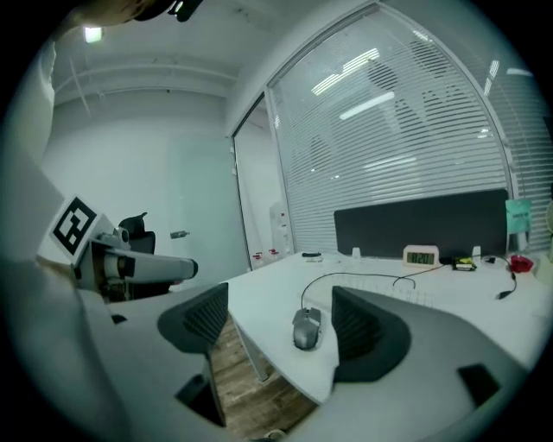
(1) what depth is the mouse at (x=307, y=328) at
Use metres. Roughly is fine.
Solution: 0.21 metres.
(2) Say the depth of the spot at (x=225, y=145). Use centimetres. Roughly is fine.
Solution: 164 centimetres.
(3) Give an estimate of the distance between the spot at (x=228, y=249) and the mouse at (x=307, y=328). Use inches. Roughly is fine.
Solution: 61 inches.
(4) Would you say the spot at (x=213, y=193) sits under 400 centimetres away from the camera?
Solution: Yes.
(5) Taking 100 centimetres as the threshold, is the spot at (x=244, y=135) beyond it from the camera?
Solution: Yes.
